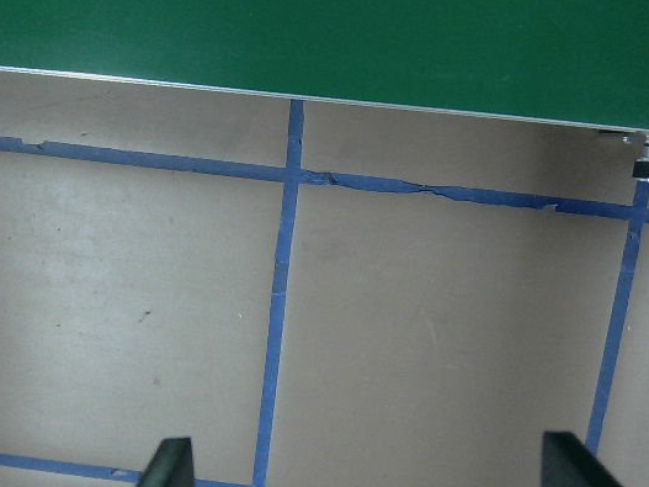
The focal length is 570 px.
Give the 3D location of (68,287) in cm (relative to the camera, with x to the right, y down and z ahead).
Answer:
(-18.5, 3.2, 41.3)

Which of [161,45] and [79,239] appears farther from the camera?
[79,239]

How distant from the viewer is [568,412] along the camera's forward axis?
0.414 meters

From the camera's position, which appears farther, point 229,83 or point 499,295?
point 499,295

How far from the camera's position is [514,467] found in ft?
1.384

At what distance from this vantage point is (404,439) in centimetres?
42.1

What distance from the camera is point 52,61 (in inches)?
12.55

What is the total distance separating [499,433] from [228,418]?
0.199 m

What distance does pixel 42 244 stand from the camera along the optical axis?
1.341 ft

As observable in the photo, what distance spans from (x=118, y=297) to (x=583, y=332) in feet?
1.087

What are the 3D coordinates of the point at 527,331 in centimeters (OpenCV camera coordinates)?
(14.3, 6.2, 40.6)

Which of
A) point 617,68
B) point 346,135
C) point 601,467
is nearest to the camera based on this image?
point 601,467

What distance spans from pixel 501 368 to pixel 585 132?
17.2cm

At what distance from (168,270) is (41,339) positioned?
110 millimetres

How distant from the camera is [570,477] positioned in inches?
5.03

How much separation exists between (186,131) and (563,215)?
0.264 meters

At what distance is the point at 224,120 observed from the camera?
39.0 cm

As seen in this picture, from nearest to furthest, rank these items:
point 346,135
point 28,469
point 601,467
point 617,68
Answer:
point 601,467
point 617,68
point 346,135
point 28,469

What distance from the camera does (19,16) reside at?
0.317 m

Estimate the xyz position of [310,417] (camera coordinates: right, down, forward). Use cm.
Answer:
(-1.0, 12.8, 42.2)

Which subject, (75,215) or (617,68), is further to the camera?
(75,215)

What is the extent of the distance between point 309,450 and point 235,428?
0.188 ft

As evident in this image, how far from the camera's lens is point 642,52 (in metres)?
0.308
